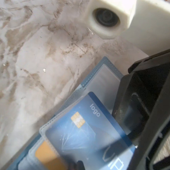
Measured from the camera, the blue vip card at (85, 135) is 98mm away.
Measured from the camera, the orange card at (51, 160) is 84mm away.
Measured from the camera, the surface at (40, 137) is 87mm away.
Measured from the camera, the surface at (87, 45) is 182mm away.
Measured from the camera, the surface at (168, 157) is 85mm away.
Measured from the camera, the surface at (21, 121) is 96mm away.
